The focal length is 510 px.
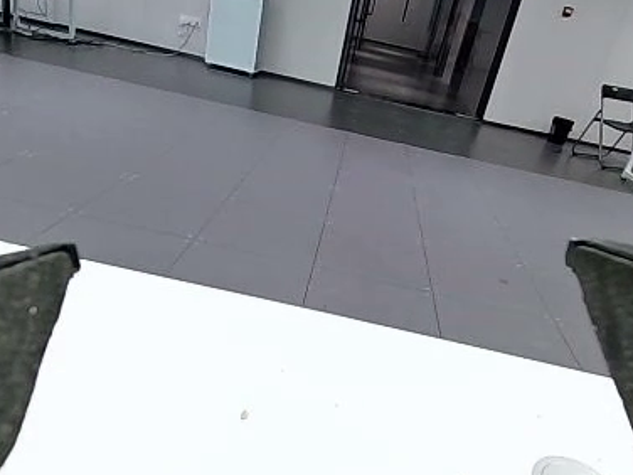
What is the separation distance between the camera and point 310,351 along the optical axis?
0.396 metres

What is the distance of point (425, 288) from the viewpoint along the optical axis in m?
1.669

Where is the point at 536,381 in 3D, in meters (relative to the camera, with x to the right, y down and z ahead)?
(0.184, 0.120, 0.412)

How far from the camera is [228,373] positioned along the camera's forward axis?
0.360 metres

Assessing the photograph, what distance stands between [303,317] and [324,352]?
45 mm

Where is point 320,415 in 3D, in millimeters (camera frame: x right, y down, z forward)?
(3, 119, 340)

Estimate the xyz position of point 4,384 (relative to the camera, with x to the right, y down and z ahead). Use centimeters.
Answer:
(-4.9, 2.3, 8.4)

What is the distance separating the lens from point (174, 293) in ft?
1.410

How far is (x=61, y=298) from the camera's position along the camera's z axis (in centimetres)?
10.1

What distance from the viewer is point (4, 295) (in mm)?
83

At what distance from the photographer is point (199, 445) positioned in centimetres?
30.4

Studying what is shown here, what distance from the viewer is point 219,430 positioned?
315 millimetres

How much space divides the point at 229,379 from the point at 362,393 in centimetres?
9.4

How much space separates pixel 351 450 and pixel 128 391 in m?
0.145

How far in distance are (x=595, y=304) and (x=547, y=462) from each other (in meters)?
0.302

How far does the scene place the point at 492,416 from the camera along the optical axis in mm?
366
